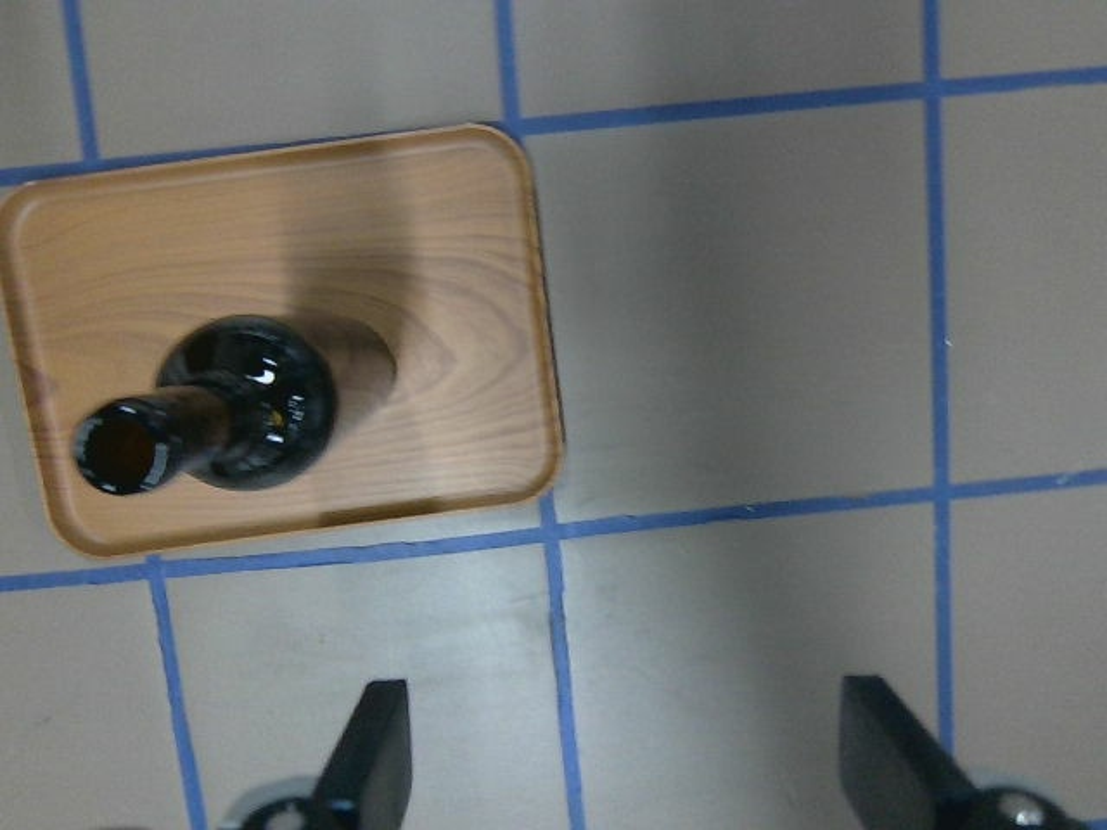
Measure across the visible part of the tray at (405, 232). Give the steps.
Actual size: about 31.1 cm
Edge pixels: (21, 376), (545, 306)
Size in the image = sqrt((545 - 21)^2 + (376 - 306)^2) = 529 px
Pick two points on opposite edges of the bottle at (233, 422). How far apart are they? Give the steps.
Actual size: about 6.7 cm
Edge pixels: (229, 317), (236, 488)
Size in the image = sqrt((236 - 229)^2 + (488 - 317)^2) = 171 px
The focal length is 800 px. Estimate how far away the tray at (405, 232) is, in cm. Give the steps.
Depth = focal length * actual size / size in the image = 800 * 31.1 / 529 = 47.0 cm
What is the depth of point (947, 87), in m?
0.46
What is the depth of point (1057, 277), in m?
0.48
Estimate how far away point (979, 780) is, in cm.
52.2
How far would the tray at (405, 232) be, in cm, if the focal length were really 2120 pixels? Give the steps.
Depth = focal length * actual size / size in the image = 2120 * 31.1 / 529 = 124.6 cm
